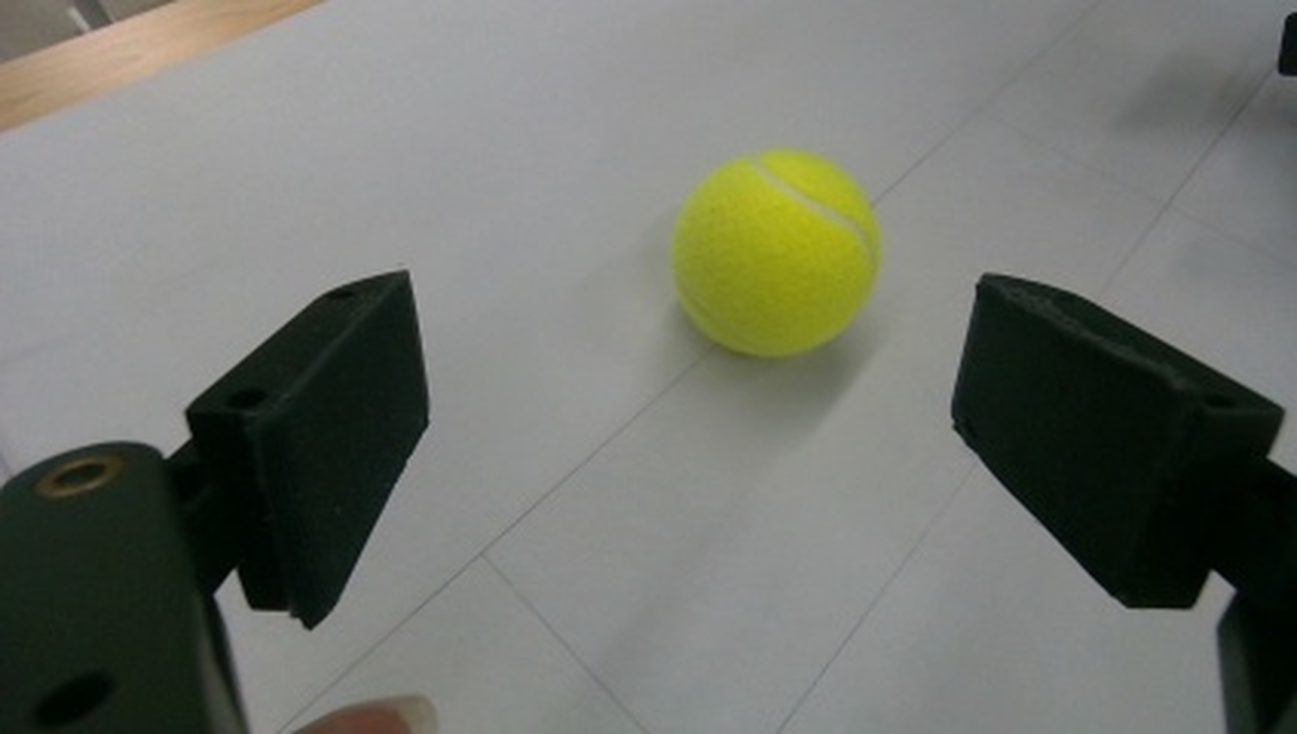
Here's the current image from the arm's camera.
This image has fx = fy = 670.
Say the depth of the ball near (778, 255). That's 18.9 centimeters.
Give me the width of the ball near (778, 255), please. Probably around 6.2 centimeters.
